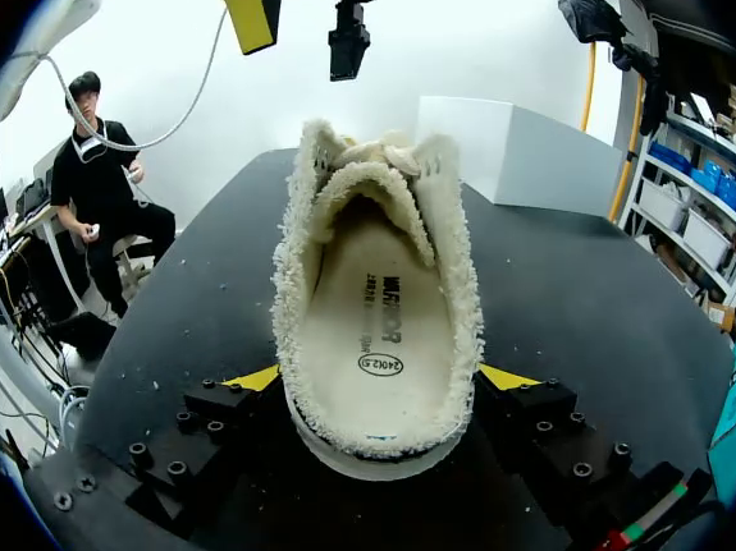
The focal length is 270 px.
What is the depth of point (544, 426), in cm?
6.0
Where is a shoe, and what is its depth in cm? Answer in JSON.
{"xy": [383, 408], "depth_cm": 8.3}
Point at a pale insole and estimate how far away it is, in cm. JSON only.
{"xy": [376, 338], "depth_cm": 10.9}
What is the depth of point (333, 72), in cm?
15.3
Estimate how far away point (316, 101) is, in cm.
117.7
